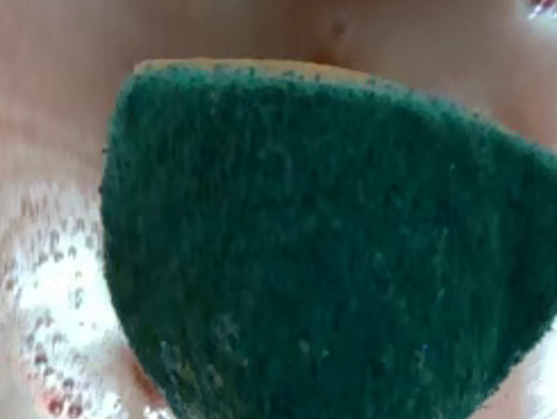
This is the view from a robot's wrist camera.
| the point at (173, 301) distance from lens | 0.074m |
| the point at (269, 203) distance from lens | 0.072m |
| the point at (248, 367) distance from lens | 0.070m |
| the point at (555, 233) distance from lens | 0.073m |
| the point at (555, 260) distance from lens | 0.073m |
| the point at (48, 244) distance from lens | 0.159m |
